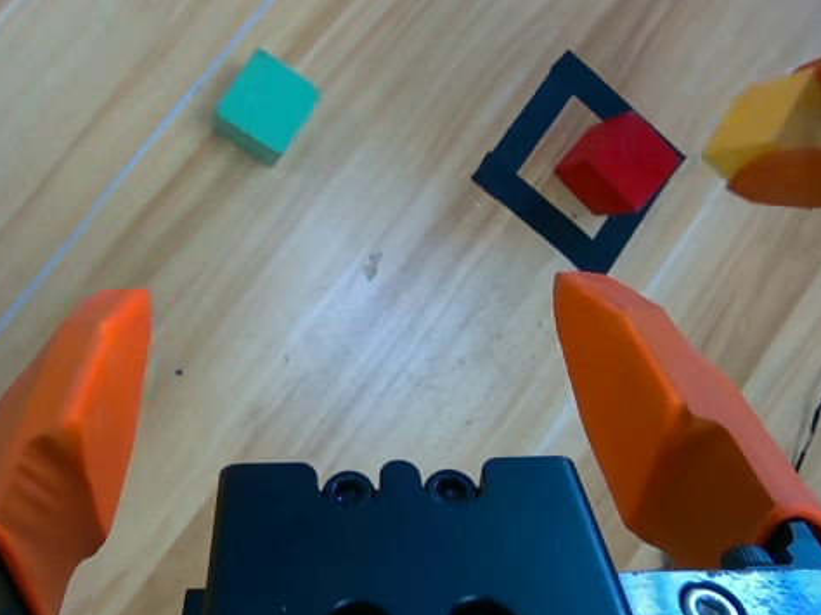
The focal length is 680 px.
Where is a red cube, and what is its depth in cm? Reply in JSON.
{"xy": [614, 165], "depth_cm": 37.1}
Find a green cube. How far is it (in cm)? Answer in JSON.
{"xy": [267, 106], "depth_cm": 34.0}
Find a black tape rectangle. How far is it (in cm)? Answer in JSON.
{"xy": [517, 144], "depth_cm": 40.6}
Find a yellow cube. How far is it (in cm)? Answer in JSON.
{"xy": [782, 127], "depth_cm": 29.2}
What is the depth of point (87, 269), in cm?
36.3
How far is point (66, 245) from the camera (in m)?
0.361
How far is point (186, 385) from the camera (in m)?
0.370
